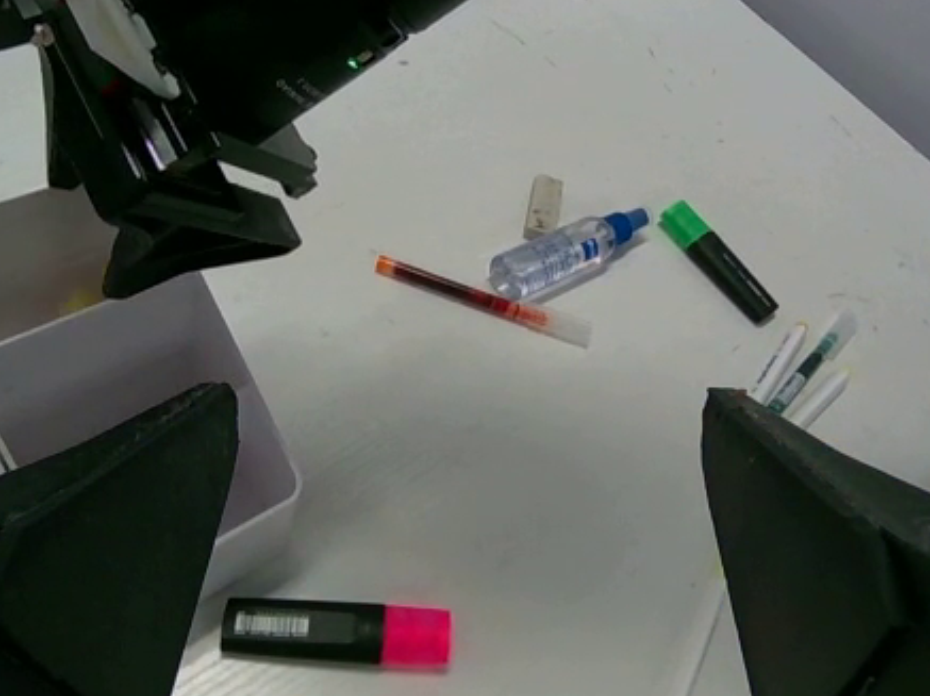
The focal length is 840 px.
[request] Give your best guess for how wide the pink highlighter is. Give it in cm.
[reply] Around 2.6 centimetres across.
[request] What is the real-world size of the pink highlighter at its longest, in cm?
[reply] 10.4 centimetres.
